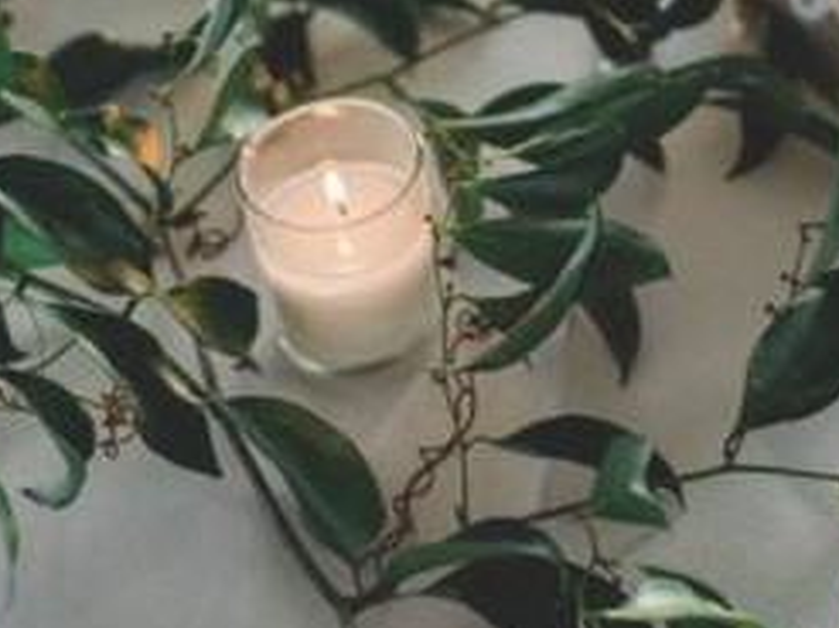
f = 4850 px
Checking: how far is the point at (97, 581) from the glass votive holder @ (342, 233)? approximately 10.1 centimetres
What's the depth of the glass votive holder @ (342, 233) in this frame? approximately 117.9 centimetres
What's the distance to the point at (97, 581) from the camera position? approximately 116.2 centimetres
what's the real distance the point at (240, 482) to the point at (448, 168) approximately 9.1 centimetres
